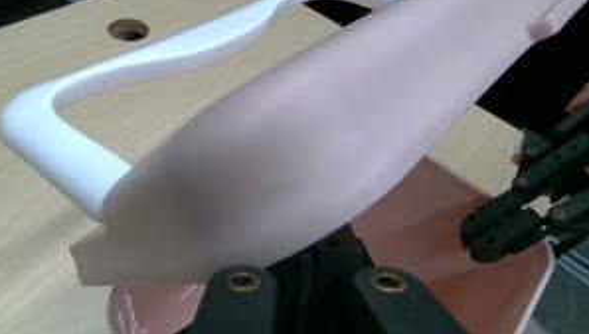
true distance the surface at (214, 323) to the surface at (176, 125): 39.6 centimetres.
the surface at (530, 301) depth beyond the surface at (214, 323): 17.2 centimetres.
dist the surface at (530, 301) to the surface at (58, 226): 33.1 centimetres.
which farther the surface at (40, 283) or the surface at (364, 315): The surface at (40, 283).
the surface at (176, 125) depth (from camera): 43.6 centimetres.
